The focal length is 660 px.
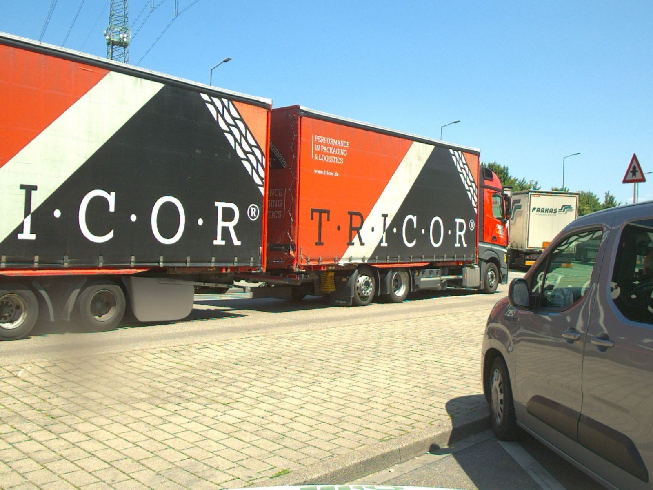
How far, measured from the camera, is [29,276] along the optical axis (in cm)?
915

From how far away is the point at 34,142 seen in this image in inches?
360

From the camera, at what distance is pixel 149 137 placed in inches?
414

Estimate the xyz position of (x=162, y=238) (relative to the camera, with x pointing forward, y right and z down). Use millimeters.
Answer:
(10802, -2703, -97)

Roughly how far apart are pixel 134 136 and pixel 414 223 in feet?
26.5

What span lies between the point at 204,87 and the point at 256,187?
6.67ft

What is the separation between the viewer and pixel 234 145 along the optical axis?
12.0 metres

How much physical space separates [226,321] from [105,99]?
4.09m

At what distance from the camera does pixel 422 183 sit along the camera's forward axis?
16707 millimetres

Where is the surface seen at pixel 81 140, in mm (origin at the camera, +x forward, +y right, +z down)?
(9672, -3627, -1474)

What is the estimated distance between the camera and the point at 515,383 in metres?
5.07

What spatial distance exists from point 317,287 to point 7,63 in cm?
777

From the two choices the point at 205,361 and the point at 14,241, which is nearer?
the point at 205,361

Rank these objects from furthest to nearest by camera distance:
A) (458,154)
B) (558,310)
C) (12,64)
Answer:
(458,154) > (12,64) > (558,310)

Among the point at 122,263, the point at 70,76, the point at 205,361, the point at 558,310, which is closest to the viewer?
the point at 558,310

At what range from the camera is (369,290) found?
15.4 m

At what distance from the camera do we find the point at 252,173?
1233 cm

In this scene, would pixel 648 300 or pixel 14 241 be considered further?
pixel 14 241

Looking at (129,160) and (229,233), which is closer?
(129,160)

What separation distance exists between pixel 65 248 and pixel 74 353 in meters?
1.95

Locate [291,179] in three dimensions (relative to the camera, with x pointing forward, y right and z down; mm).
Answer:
(13075, -705, -1251)

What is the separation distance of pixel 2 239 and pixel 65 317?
145cm

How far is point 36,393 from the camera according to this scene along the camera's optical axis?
5.71 meters
